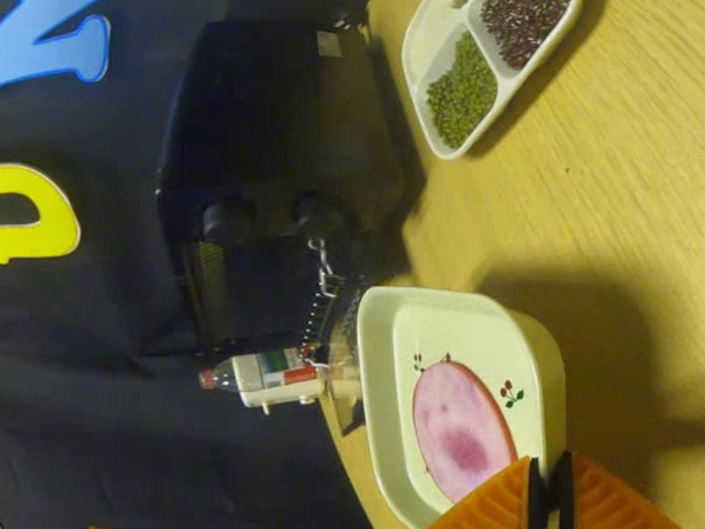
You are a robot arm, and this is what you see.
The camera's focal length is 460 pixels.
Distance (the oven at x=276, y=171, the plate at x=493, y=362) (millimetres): 206
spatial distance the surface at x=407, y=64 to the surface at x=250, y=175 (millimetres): 151
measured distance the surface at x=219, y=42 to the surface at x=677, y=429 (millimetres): 468
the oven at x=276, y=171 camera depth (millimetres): 294
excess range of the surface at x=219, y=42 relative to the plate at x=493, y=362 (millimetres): 199
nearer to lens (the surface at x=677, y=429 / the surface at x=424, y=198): surface at x=677, y=429
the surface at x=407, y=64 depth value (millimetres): 313
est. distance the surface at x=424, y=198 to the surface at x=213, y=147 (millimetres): 167
